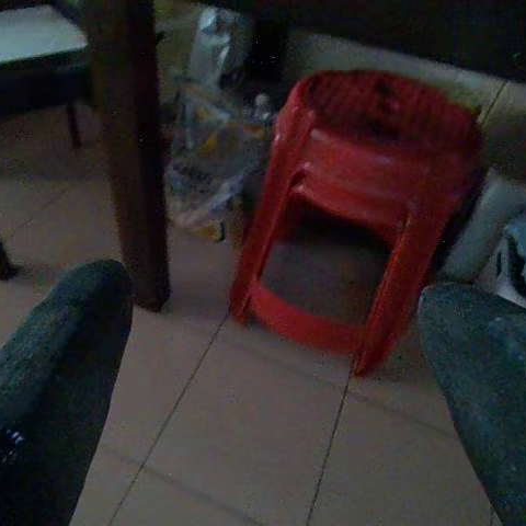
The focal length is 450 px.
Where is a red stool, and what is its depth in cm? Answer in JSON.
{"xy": [373, 150], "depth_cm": 59.1}
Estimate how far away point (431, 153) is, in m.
0.59
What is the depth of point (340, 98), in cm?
67.9
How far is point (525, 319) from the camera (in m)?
0.08
